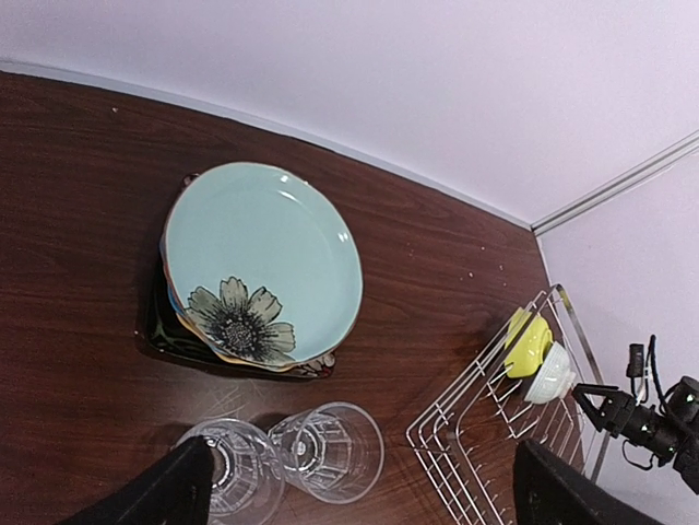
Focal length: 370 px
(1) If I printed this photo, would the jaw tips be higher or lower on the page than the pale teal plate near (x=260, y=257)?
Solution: The jaw tips are lower in the photo.
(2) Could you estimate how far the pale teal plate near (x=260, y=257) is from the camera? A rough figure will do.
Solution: The scene depth at the pale teal plate is 328 mm.
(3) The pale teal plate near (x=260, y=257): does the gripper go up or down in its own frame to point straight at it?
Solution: In the end effector's frame, pointing straight at the pale teal plate near (x=260, y=257) requires the gripper to move down.
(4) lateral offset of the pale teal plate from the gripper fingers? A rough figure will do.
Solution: The arm's lateral step to align the jaws with the pale teal plate is 94 mm to the left.
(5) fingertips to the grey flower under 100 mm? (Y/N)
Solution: N
